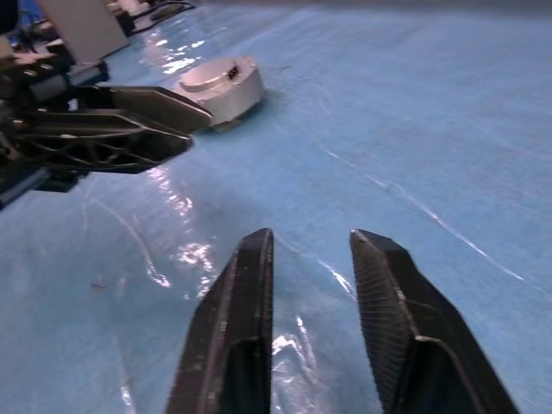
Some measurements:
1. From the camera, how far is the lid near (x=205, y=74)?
About 31.4 cm.
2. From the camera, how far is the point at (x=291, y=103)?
About 32.1 cm.
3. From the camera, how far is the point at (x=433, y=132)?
About 22.6 cm.
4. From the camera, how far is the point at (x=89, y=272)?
About 23.6 cm.
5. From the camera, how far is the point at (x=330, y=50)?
About 39.4 cm.
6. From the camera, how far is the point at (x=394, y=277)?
About 7.2 cm.
